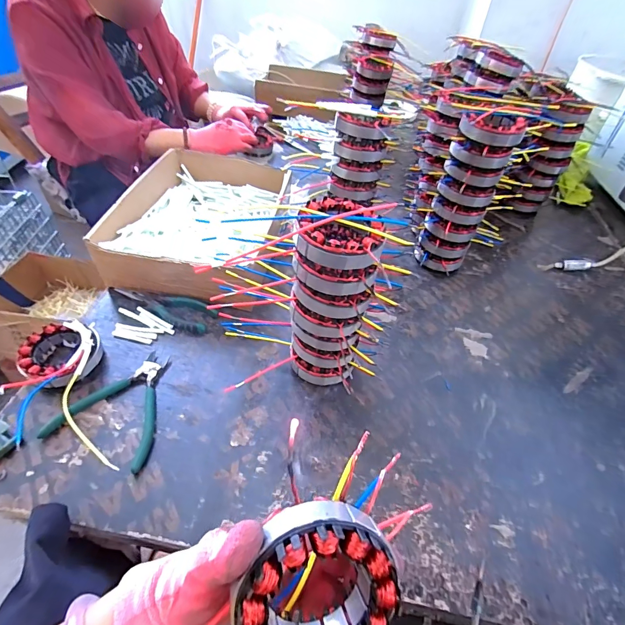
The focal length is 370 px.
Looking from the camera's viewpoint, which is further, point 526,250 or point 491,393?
point 526,250

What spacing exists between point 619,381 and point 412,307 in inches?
11.83

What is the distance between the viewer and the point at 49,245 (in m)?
1.192

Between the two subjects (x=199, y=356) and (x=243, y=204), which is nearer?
(x=199, y=356)

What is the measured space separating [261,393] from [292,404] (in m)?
0.042

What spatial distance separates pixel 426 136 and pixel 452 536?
60.6cm

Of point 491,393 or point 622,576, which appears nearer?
point 622,576

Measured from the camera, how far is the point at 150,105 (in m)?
0.926

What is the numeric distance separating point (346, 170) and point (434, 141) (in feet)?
0.580

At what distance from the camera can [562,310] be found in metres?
0.625

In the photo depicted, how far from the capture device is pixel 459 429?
0.455m

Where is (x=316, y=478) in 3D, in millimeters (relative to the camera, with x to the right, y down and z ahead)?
(4, 181, 400)

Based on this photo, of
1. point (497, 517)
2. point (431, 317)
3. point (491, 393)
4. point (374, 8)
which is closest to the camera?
point (497, 517)

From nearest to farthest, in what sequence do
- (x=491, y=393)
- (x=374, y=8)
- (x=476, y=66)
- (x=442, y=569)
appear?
(x=442, y=569)
(x=491, y=393)
(x=476, y=66)
(x=374, y=8)

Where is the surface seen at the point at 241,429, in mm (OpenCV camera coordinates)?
(-84, 138, 432)

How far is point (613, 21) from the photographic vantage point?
1174mm

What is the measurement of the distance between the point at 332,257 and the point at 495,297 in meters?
0.430

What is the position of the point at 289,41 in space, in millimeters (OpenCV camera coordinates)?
(-80, -951, 1291)

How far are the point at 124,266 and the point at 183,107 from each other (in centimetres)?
73.6

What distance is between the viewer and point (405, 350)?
1.750ft

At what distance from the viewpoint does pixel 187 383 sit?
470mm

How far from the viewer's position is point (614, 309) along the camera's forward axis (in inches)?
24.72

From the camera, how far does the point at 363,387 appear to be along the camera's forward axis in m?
0.482
